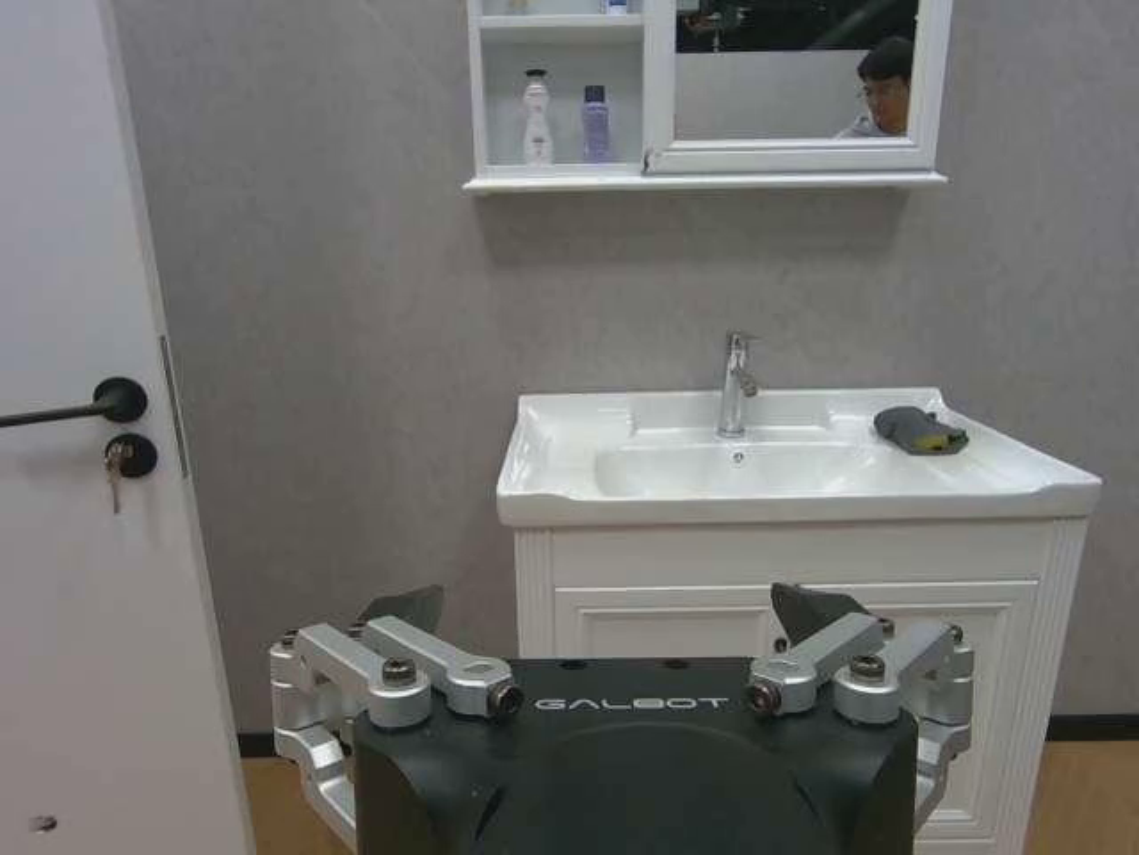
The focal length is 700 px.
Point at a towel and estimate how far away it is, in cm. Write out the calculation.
Position in the image: (917, 430)
Endpoints: (879, 411), (956, 452)
Span in the image = √((956 − 879)² + (452 − 411)²) = 87 px
True span ≈ 15.3 cm
Depth = focal length × true span / span in the image = 700 × 15.3 / 87 = 123.1 cm
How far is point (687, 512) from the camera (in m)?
0.919
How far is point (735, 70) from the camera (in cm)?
114.1
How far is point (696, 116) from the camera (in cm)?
115.9
